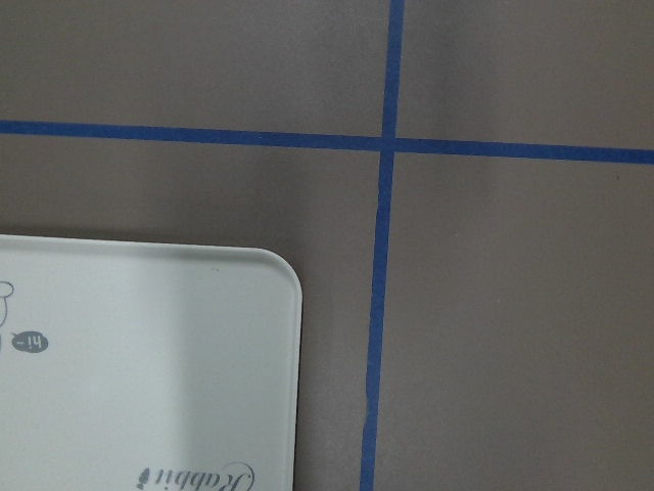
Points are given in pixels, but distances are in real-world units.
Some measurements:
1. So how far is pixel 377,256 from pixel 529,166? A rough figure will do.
about 0.13 meters
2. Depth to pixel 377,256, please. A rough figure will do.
about 0.34 meters
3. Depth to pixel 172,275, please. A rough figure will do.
about 0.34 meters
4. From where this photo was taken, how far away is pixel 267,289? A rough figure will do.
about 0.34 meters
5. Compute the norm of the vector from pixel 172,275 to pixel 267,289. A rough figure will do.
about 0.07 meters
